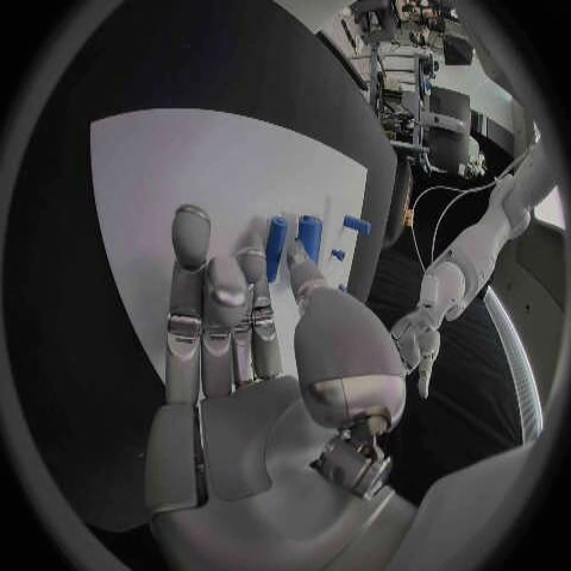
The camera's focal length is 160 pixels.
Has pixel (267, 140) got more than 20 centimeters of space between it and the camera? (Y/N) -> N
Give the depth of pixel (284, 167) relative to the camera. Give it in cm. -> 13
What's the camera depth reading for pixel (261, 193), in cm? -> 13
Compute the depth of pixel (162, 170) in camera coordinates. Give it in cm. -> 7
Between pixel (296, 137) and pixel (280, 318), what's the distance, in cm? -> 17
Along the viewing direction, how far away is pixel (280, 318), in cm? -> 20
